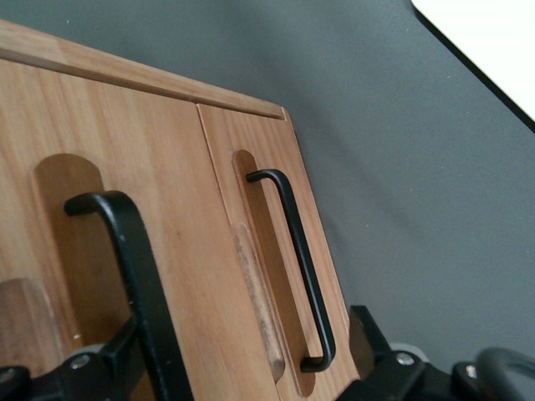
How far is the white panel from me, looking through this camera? 0.274 meters
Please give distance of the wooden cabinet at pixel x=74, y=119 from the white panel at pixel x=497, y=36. 0.329 meters
